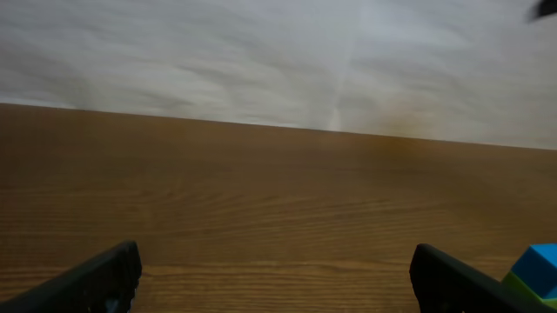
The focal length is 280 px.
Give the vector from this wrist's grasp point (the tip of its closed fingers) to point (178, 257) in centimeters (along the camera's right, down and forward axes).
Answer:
(-10.1, 7.3, 20.7)

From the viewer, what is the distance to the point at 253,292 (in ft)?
0.919

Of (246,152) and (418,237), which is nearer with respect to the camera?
(418,237)

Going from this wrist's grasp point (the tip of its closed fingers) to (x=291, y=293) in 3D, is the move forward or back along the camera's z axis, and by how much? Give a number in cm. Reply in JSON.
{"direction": "forward", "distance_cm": 18.9}

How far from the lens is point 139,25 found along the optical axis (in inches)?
20.44

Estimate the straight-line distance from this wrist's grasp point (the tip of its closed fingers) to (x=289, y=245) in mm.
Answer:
257

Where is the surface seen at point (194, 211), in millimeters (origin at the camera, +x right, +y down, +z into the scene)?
(-102, 71, 369)

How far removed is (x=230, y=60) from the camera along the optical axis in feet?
1.888

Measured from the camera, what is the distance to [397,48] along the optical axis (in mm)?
608

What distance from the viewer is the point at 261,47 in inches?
22.45

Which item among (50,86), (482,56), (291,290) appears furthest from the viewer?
(482,56)

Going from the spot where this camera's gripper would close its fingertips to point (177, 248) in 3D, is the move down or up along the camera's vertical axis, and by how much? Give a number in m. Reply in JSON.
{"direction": "down", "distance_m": 0.066}

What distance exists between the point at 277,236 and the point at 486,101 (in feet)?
2.254

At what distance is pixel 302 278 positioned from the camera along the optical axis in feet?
0.992

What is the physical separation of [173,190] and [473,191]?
0.542 m

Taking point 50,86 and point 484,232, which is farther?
point 50,86

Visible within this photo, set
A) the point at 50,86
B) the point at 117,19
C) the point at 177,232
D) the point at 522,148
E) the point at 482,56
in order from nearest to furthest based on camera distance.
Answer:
the point at 177,232, the point at 117,19, the point at 50,86, the point at 482,56, the point at 522,148

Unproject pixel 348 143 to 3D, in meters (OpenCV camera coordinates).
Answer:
(0.174, -0.033, 0.643)

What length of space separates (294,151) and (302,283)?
0.302 metres

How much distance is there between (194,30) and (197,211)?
35.9 centimetres

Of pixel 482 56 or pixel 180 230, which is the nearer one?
pixel 180 230

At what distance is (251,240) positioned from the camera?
1.116 feet

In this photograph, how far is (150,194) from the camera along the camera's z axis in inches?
15.21

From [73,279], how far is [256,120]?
592 millimetres

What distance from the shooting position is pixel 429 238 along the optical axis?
39.2 centimetres

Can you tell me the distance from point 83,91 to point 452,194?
0.741 metres

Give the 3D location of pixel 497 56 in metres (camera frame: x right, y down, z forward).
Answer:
(0.523, -0.235, 0.648)
